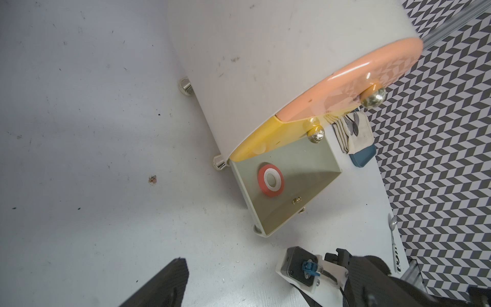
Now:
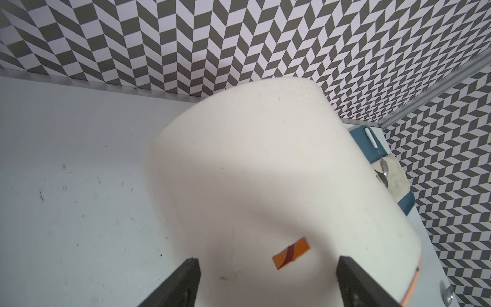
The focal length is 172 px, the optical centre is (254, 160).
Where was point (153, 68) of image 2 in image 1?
out of view
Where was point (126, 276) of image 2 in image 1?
[121, 119]
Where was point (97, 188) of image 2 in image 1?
[82, 25]
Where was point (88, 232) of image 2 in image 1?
[73, 62]
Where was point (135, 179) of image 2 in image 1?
[130, 36]
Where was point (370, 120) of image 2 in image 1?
hidden
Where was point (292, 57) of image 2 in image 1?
out of view
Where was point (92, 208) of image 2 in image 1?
[77, 41]
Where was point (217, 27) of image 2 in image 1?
out of view
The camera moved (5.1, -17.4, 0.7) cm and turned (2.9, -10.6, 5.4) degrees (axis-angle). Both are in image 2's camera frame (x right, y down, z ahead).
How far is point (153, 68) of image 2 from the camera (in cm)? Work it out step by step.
Same point in image 1: out of view, so can't triangulate
Depth by eye ≈ 33.6 cm
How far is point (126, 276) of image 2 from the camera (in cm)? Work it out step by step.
Same point in image 1: (121, 119)
Lens distortion: small, but non-square pixels can throw off triangulation
Depth by eye ≈ 24.1 cm
